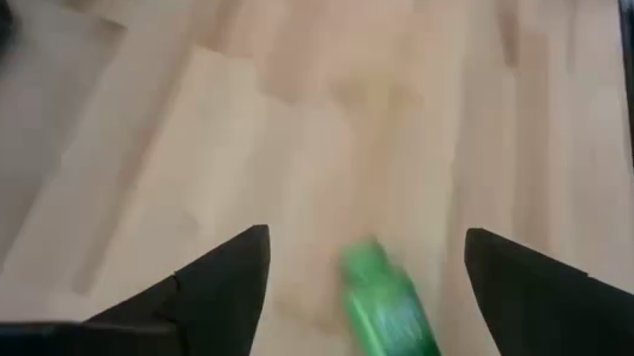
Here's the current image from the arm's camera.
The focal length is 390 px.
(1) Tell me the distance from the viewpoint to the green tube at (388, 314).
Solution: about 19.3 centimeters
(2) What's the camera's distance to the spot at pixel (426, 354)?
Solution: about 18.9 centimeters
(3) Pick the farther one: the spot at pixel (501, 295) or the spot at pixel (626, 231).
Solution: the spot at pixel (626, 231)
